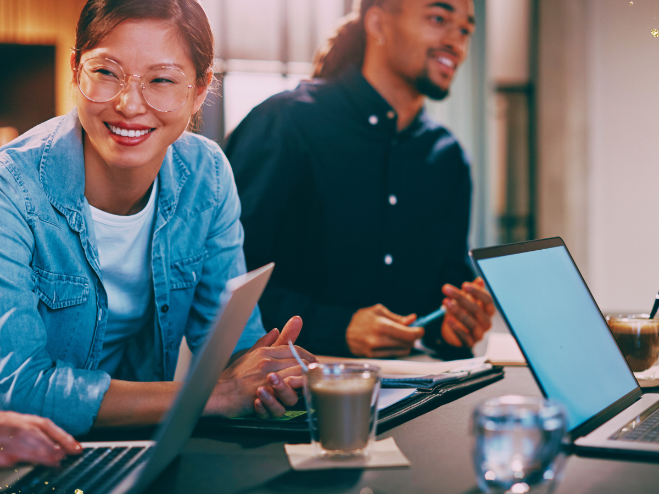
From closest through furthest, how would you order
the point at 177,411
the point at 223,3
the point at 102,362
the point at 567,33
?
1. the point at 177,411
2. the point at 102,362
3. the point at 223,3
4. the point at 567,33

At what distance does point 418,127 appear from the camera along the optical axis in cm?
216

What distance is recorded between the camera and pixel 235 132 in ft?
5.95

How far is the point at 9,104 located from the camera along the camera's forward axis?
3952mm

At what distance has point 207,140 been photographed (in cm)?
138

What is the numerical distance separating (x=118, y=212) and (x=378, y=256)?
0.98 m

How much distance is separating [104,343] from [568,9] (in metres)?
4.37

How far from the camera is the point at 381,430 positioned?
818 millimetres

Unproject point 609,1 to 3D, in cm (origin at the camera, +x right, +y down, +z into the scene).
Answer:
(184, -161, 448)

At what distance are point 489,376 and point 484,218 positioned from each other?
3.58 metres

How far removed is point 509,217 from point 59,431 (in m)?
4.66

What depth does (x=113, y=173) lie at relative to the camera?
46.0 inches

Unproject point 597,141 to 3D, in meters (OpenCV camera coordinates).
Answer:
(1.81, -0.71, 4.61)

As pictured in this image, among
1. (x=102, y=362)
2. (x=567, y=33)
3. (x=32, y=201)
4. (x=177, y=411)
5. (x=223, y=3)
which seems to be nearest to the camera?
(x=177, y=411)

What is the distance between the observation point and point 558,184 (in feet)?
15.6

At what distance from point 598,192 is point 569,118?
0.54m

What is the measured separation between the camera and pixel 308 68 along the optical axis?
3955mm

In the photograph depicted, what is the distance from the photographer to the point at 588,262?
4.62m

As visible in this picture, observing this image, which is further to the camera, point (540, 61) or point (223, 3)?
point (540, 61)

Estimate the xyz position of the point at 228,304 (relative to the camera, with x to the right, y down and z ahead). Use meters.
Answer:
(-0.09, 0.05, 0.59)

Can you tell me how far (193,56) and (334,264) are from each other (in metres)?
0.92

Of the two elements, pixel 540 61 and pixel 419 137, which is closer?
pixel 419 137

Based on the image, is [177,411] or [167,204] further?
[167,204]
